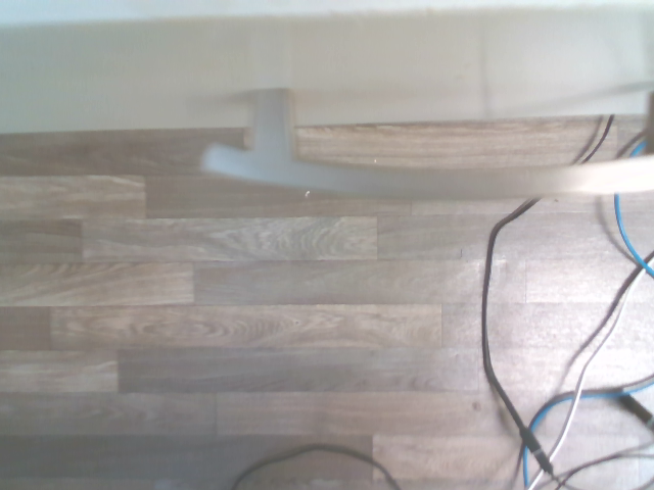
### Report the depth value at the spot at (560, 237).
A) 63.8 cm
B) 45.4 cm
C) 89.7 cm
C

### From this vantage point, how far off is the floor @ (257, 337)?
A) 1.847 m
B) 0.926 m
B

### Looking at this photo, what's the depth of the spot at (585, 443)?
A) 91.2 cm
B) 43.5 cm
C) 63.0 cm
A

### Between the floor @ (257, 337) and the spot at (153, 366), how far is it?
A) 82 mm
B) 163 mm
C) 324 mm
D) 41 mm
B

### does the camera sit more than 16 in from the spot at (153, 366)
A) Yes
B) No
A

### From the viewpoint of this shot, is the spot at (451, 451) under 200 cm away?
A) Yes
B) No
A

